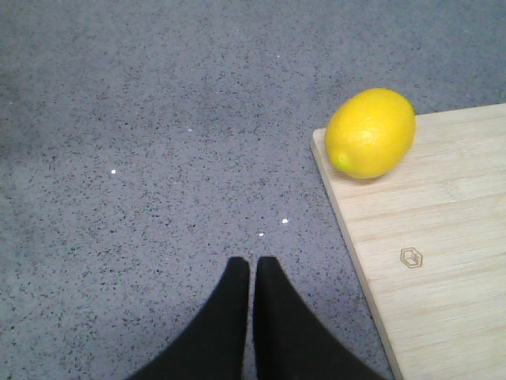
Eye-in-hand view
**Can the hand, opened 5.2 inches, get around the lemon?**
yes

